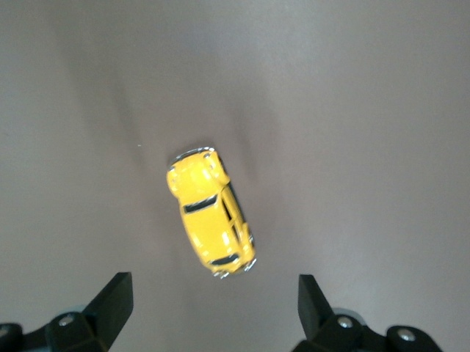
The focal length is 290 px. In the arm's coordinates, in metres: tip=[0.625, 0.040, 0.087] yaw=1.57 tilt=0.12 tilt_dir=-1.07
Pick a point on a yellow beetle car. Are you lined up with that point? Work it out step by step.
Yellow beetle car: at (211, 219)
Where the gripper would land: (230, 240)
Offset right in the picture ≈ -0.014 m
Offset up in the picture ≈ 0.017 m
Picture right, in the arm's axes = (cos(yaw), sin(yaw)) = (cos(1.57), sin(1.57)) = (0.001, 1.000)
Picture up, in the arm's axes = (-sin(yaw), cos(yaw)) = (-1.000, 0.001)
Move = offset right * picture right + offset up * picture up = -0.014 * (0.001, 1.000) + 0.017 * (-1.000, 0.001) = (-0.017, -0.014) m
New position = tip + move = (0.625, 0.040) + (-0.017, -0.014) = (0.608, 0.026) m
Length of the move = sqrt((-0.017)^2 + (-0.014)^2) = 0.022 m
Lined up (within 0.02 m)? 0.022 >= 0.02, so no
